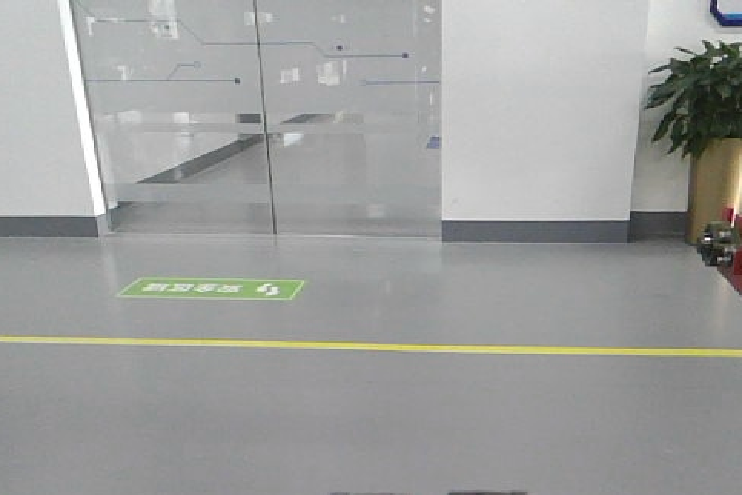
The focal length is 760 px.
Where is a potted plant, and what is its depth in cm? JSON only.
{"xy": [725, 93], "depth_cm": 332.2}
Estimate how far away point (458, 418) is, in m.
2.10
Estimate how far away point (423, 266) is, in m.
3.46
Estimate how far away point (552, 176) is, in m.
3.72
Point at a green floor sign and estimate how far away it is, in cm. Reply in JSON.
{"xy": [192, 288], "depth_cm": 320.9}
